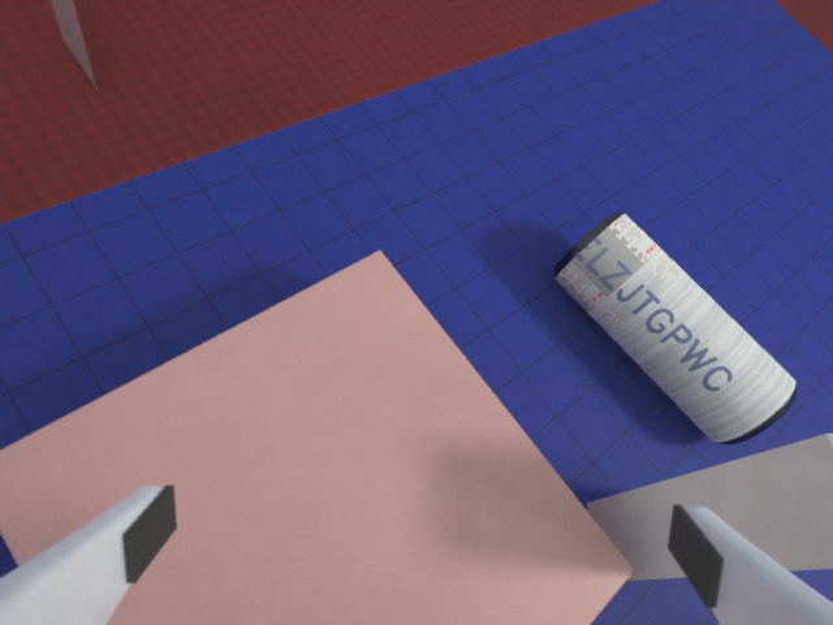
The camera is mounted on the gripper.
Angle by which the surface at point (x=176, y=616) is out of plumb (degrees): 90°
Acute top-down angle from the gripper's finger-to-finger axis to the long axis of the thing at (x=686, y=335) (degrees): 45°
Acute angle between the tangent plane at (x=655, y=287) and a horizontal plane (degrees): 26°
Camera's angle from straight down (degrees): 31°
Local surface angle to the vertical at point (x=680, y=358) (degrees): 27°
